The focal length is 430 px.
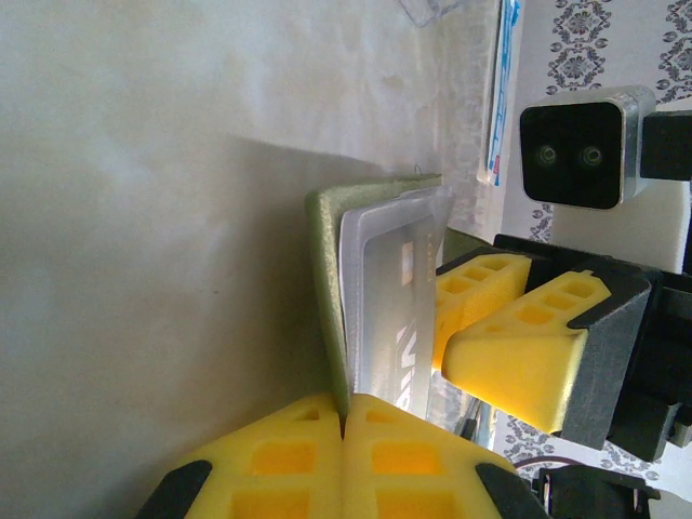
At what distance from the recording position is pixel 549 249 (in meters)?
0.18

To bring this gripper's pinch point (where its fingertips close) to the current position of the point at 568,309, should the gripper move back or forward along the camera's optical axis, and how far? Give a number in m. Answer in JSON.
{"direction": "forward", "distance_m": 0.038}

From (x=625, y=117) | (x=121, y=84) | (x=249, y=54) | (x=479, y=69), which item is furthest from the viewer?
(x=479, y=69)

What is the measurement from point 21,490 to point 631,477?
0.43 metres

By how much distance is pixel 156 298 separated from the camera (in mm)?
64

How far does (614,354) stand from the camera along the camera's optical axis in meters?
0.13

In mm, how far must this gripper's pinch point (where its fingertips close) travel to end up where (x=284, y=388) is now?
16

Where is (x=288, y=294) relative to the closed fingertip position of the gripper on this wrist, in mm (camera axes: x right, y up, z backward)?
(-12, 27, -4)

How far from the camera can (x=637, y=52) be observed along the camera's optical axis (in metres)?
0.56

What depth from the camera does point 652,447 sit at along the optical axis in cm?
14.8

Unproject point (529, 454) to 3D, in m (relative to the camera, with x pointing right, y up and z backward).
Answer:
(0.297, -0.299, -0.658)

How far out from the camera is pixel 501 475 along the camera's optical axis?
6.1 centimetres

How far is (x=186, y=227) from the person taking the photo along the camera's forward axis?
0.222ft

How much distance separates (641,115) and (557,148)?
0.094 feet

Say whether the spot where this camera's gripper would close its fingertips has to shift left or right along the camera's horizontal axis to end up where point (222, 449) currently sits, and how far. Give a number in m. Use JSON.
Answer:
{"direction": "left", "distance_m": 0.020}

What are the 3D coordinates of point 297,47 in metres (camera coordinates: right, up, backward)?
(-0.009, 0.046, -0.090)

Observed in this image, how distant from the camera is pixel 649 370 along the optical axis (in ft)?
0.50

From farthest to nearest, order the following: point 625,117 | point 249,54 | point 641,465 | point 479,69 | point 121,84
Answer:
point 641,465, point 479,69, point 625,117, point 249,54, point 121,84

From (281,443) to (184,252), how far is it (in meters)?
0.04

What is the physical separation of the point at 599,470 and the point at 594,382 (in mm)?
288

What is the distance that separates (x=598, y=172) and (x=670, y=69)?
0.56 m

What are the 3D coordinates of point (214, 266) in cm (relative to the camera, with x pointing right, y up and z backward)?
(-2.2, -0.1, -7.4)

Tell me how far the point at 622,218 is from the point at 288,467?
0.541 ft

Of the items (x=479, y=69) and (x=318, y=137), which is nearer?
(x=318, y=137)

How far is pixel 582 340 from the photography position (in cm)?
12.0

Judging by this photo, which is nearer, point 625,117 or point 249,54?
point 249,54

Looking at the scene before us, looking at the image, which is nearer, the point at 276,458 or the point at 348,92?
the point at 276,458
